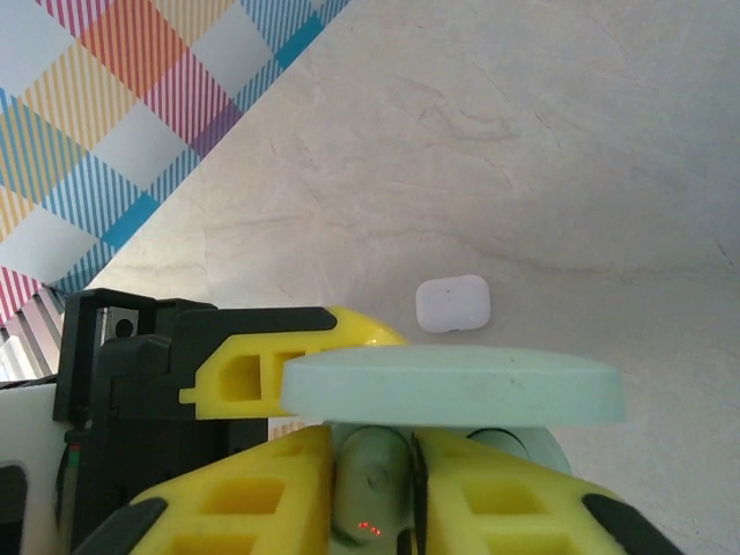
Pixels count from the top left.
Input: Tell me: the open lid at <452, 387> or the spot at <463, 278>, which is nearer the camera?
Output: Pretty sure it's the open lid at <452, 387>.
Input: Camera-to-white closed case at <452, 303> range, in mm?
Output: Around 361 mm.
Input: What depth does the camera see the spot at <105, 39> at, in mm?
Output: Somewhere near 489 mm.
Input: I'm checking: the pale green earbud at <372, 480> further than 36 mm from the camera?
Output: yep
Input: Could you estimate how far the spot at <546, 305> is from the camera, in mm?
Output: It's about 355 mm away.
